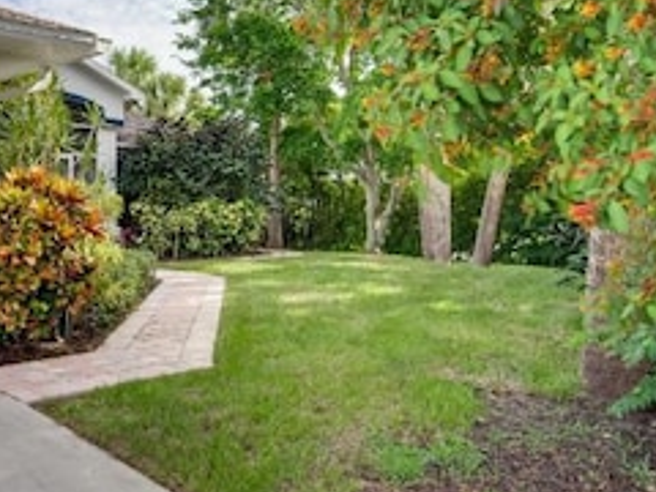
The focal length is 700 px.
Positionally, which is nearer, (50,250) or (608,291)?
(608,291)

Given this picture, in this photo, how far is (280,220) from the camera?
56.6ft

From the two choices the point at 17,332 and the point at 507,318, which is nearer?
the point at 17,332

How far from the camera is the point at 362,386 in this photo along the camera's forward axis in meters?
5.42

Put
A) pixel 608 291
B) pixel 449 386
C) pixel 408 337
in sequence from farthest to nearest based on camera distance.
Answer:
1. pixel 408 337
2. pixel 449 386
3. pixel 608 291

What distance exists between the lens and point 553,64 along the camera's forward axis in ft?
8.08

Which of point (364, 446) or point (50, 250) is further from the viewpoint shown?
point (50, 250)

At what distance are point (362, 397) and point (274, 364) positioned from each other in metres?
0.98

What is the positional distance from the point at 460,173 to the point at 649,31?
3.87 ft

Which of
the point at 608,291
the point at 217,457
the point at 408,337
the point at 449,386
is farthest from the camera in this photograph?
the point at 408,337

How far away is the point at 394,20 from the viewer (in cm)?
254

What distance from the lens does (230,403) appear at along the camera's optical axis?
193 inches

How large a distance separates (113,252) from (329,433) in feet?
14.3

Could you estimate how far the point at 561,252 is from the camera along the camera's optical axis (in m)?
8.37

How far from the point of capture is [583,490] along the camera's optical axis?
13.1 feet

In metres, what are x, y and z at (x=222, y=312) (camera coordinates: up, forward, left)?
(-0.78, 8.18, 1.28)

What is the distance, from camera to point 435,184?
16351mm

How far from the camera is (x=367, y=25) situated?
265 centimetres

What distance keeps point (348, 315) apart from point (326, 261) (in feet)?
19.5

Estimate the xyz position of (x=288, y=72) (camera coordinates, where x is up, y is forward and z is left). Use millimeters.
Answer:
(3606, 14586, 928)

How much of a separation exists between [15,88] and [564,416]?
22.8ft

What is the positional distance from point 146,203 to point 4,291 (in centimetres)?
906

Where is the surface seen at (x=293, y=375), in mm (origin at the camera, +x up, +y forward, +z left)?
(-999, 5624, 327)
